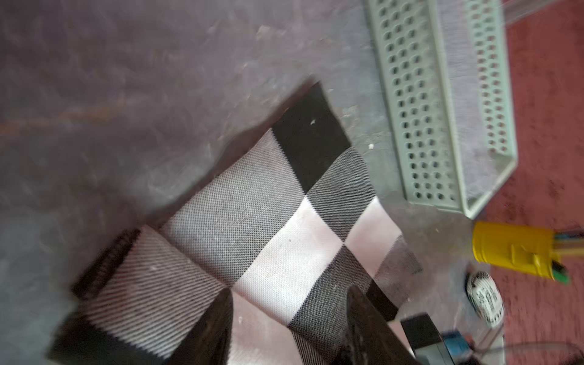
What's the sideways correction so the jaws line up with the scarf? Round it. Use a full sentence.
With respect to the gripper tips, the lateral displacement of the scarf is 0.02 m left.

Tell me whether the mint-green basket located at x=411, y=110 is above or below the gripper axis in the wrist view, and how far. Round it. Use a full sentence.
In gripper coordinates, the vertical delta from the gripper's pointing axis to the mint-green basket is 0.04 m up.

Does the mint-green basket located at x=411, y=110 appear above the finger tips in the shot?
Yes.

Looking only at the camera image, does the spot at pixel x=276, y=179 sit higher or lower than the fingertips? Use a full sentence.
In the camera image, the spot at pixel x=276, y=179 appears higher than the fingertips.

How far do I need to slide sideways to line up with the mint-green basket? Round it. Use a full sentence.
In the left-right direction, the mint-green basket is displaced from the claw by 0.17 m right.

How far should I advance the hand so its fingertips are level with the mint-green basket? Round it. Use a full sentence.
The forward distance from the fingertips along the tool axis to the mint-green basket is 0.24 m.

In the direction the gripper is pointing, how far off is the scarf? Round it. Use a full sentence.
The forward offset of the scarf from the gripper's fingertips along the gripper's pointing direction is 0.09 m.

